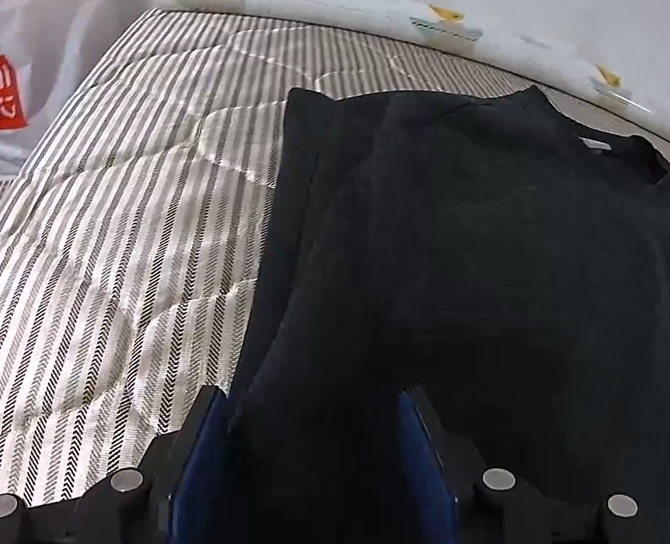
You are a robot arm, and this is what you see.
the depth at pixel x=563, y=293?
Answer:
Somewhere near 0.186 m.
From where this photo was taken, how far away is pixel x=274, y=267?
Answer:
0.171 m or so.
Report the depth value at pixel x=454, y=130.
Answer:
0.264 m from the camera.
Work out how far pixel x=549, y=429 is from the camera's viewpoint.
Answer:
Looks like 0.143 m.
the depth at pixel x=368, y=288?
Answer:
Maybe 0.158 m.
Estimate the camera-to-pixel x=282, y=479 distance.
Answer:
The depth is 0.111 m.
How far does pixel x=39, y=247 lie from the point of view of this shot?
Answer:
Looks like 0.177 m.
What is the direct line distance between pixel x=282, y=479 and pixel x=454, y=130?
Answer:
Around 0.232 m, point to point.
